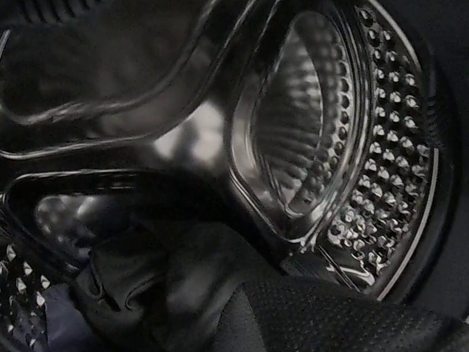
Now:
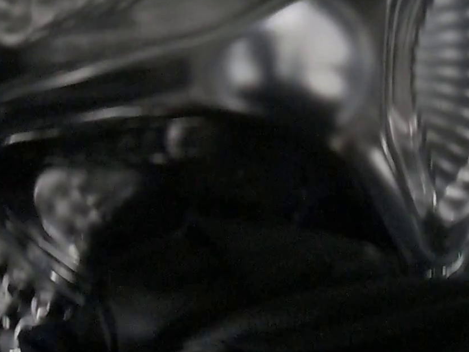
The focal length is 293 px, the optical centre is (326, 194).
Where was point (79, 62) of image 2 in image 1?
[67, 142]
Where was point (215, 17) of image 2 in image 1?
[145, 124]
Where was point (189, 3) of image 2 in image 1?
[132, 117]
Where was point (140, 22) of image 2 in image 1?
[108, 125]
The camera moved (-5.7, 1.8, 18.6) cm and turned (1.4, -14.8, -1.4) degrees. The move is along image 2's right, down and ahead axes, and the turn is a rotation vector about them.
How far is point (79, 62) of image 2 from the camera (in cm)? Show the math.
Match in image 1: (67, 142)
Lens distortion: too large to triangulate
Depth by eye ≈ 12.0 cm
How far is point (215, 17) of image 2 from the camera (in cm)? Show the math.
Match in image 1: (145, 124)
Lens distortion: too large to triangulate
Depth by eye ≈ 12.4 cm
